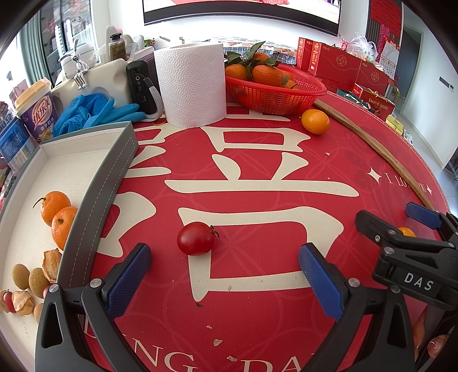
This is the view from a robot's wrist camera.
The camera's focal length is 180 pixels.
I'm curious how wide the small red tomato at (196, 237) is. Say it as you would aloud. two centimetres
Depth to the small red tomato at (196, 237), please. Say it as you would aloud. ten centimetres
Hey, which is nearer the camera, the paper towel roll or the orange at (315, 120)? the paper towel roll
